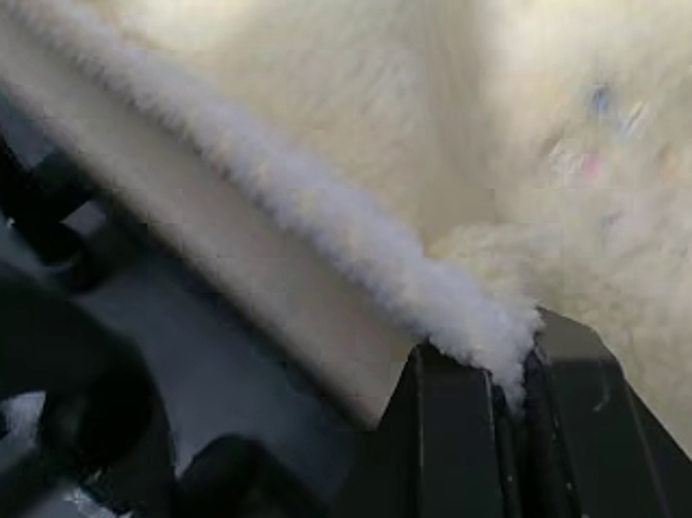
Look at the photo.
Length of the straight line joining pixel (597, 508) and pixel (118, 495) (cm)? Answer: around 71.1 centimeters
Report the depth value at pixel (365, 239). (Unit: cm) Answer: around 9.0 centimeters
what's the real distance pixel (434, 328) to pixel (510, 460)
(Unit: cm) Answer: around 1.6 centimeters
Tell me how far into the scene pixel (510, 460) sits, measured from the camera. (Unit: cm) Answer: around 7.1 centimeters
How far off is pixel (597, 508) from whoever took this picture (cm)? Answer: around 6.2 centimeters
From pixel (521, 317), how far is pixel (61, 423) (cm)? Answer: around 61.7 centimeters
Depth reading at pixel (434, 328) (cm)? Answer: around 8.3 centimeters
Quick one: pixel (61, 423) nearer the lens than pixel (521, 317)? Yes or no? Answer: no
